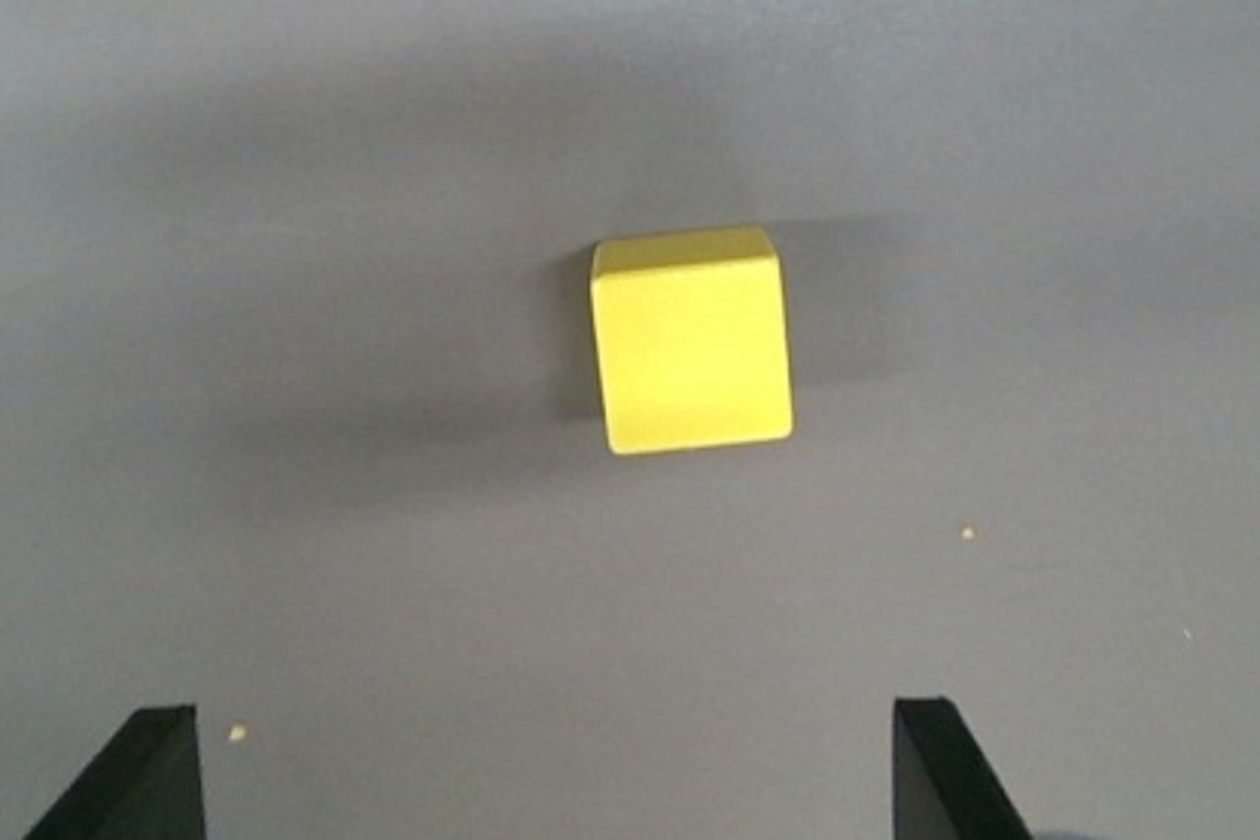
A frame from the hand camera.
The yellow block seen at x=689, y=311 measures 4.9 centimeters across.
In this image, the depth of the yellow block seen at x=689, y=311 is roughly 30.6 centimeters.
